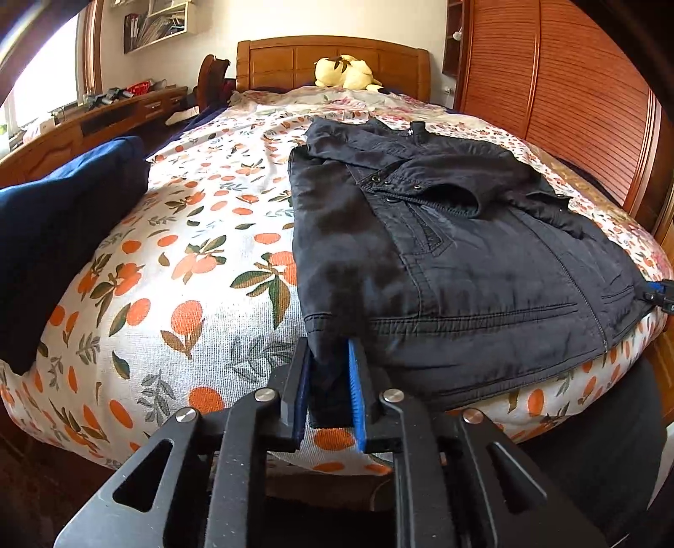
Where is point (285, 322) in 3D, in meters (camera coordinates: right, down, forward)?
(-0.023, 0.018, 0.128)

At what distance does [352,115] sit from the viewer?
695 mm

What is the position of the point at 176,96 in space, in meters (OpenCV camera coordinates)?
(-1.035, -1.259, 1.157)

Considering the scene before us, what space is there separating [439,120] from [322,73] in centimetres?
83.5

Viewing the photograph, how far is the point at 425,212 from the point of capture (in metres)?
0.215

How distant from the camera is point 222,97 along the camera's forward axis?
1.082 metres

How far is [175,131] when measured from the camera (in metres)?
0.988

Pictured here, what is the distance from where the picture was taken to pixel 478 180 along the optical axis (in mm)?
239

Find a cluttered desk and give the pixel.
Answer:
(105,114)

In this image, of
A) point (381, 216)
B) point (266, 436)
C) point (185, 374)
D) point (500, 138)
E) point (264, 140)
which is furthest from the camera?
point (500, 138)

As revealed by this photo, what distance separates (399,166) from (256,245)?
0.216m

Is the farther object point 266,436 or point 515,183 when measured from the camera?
point 515,183

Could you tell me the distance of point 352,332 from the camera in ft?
0.372

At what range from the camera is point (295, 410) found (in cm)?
7.1

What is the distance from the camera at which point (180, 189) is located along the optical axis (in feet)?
0.963

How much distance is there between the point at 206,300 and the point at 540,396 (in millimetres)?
218

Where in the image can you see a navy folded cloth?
(63,236)

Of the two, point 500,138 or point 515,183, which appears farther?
point 500,138

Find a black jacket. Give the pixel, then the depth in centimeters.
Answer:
[464,253], 15.6 centimeters

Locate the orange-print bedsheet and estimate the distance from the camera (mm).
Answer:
(190,274), 155 mm

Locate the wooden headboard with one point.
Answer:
(274,59)

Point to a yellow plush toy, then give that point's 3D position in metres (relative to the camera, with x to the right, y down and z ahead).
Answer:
(346,74), at (0.087, -1.301, 1.219)

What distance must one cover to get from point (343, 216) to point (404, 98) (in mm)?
1683
